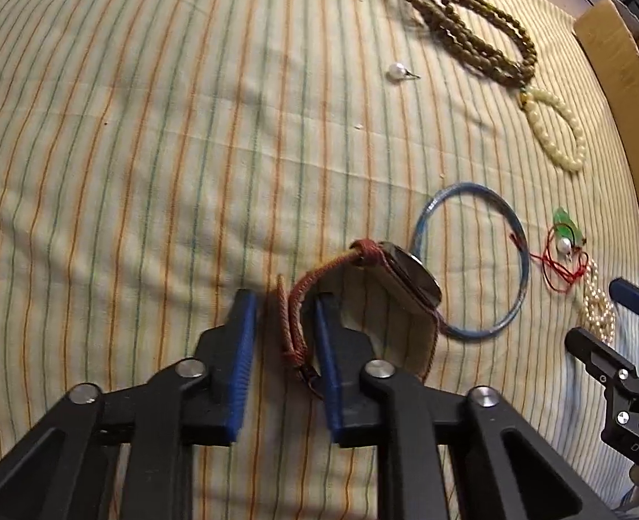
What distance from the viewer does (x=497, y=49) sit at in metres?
0.183

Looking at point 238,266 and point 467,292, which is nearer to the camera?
point 238,266

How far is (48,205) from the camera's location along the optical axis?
4.11 inches

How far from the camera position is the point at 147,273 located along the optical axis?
0.114 m

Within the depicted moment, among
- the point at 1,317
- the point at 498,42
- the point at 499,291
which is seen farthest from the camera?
the point at 498,42

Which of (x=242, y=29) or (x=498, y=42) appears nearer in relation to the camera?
(x=242, y=29)

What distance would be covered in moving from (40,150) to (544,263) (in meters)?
0.249

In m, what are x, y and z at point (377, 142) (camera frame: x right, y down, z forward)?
(0.026, -0.050, 0.144)

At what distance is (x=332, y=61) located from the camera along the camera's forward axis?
143 millimetres

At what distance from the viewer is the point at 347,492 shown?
0.409ft

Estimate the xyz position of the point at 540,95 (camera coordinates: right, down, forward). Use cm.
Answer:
(15.4, -10.3, 18.3)

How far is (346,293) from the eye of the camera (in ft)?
0.435

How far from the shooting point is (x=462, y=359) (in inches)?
5.65

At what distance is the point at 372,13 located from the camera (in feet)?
0.513

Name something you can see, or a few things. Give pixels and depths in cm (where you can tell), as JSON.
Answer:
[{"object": "yellow striped cloth", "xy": [81, 138], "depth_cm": 11.0}, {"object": "thin blue ring bangle", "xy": [474, 261]}, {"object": "dark wooden bead strand", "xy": [468, 16]}]

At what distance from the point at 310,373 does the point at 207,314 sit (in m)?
0.042

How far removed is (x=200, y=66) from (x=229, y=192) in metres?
0.059

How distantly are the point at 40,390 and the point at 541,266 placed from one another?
24.0 centimetres
